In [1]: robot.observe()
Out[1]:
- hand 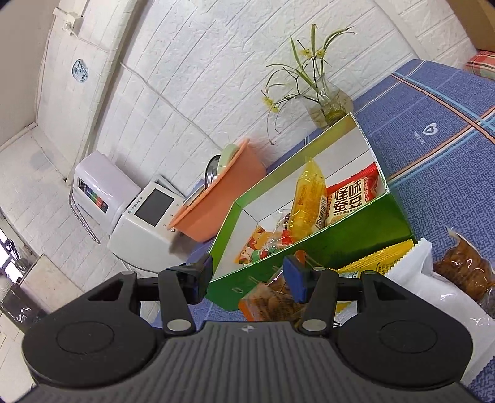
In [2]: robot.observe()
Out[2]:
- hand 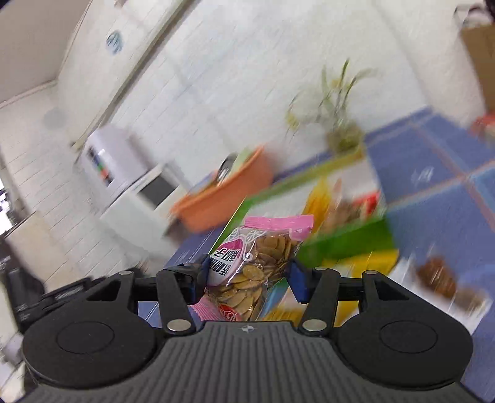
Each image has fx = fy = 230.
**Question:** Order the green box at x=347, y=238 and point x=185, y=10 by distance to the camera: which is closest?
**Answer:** The green box at x=347, y=238.

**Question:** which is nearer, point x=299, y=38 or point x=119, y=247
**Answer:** Point x=299, y=38.

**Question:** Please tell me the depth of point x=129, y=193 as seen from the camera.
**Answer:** 780 mm.

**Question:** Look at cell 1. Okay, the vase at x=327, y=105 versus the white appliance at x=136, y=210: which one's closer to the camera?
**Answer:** The vase.

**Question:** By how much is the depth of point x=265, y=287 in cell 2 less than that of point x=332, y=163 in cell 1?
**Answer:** 239 mm.

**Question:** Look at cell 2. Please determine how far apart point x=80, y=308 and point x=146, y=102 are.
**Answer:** 958 mm.

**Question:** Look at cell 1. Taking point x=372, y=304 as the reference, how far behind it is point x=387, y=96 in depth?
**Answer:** 334 mm.

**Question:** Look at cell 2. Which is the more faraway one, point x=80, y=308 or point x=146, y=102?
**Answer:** Point x=146, y=102.

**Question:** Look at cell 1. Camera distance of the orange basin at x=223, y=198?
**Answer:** 537 mm.

